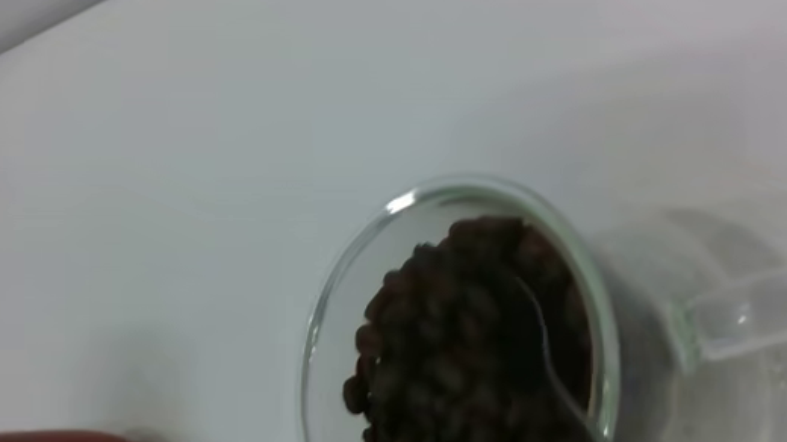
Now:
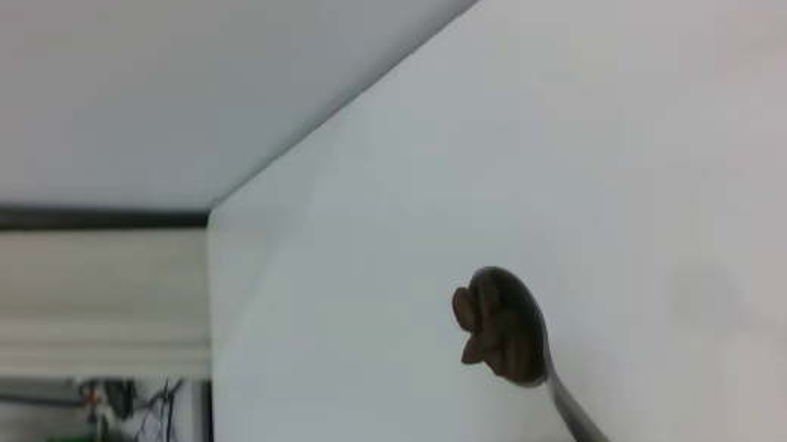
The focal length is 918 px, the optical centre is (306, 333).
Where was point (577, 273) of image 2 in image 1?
[176, 269]
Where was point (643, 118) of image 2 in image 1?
[255, 137]
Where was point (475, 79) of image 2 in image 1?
[123, 62]
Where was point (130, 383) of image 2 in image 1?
out of view
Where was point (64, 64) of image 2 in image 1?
out of view
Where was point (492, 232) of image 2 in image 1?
[111, 216]
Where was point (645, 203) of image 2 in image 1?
[242, 215]
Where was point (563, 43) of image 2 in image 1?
[203, 49]
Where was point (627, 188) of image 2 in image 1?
[231, 198]
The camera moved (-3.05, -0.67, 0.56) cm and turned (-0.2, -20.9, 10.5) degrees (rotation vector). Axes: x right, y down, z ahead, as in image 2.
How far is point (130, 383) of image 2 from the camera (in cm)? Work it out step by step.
Same point in image 1: out of view, so can't triangulate
Estimated depth ~ 207.7 cm
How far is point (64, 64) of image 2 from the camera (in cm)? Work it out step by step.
Same point in image 1: out of view, so can't triangulate
Estimated depth ~ 57.9 cm
